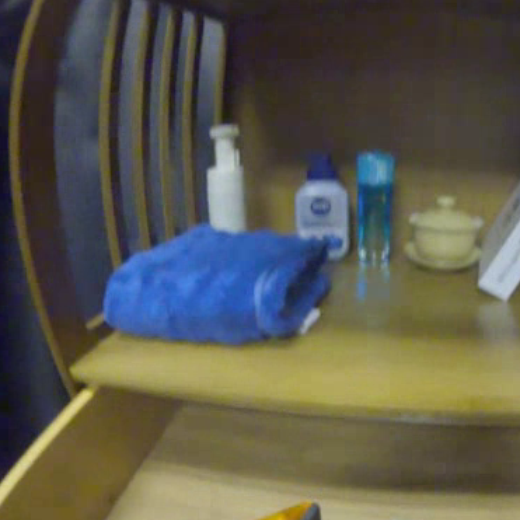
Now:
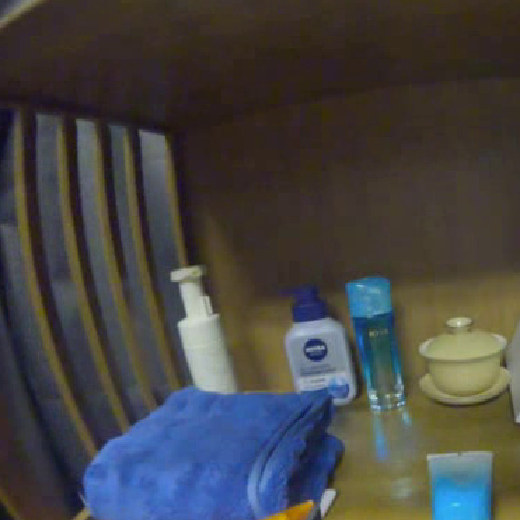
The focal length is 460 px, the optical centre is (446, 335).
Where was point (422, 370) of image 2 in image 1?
[408, 237]
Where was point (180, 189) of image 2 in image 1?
[227, 65]
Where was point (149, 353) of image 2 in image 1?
[178, 196]
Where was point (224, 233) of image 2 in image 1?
[258, 104]
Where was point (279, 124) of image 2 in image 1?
[327, 23]
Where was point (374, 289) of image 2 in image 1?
[381, 162]
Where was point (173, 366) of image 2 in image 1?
[194, 211]
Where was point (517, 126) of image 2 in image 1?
out of view
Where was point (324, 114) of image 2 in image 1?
[368, 21]
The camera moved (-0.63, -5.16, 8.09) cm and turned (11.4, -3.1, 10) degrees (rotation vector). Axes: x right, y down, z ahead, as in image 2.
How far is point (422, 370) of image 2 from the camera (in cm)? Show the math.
In image 1: (408, 237)
Lens distortion: too large to triangulate
Estimated depth ≈ 49.5 cm
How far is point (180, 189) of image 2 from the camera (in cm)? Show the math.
In image 1: (227, 65)
Lens distortion: too large to triangulate
Estimated depth ≈ 41.9 cm
